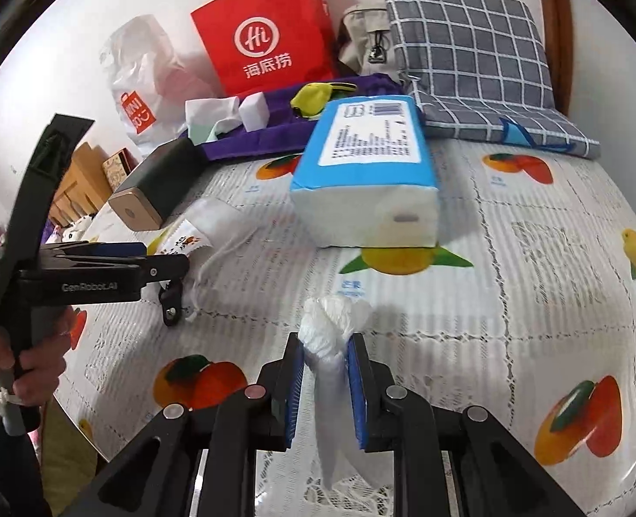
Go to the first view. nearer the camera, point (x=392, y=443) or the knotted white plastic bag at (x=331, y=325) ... point (x=392, y=443)
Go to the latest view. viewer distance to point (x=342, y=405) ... 10.9 centimeters
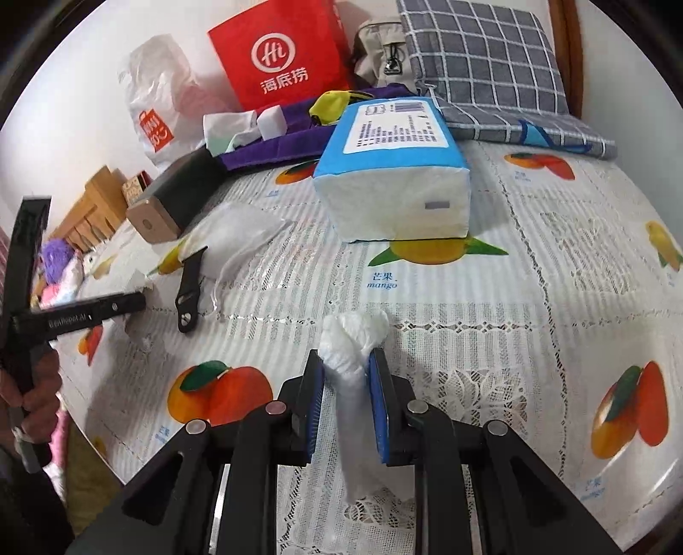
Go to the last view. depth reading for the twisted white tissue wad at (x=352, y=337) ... 11.9 centimeters
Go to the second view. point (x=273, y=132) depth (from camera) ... 33.2 centimeters
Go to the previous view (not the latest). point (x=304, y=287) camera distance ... 17.7 centimeters
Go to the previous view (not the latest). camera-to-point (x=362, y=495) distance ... 9.0 centimeters
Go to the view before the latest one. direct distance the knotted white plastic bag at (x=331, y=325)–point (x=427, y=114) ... 25.7 centimeters
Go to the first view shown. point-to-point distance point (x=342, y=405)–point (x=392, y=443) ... 5.0 centimeters
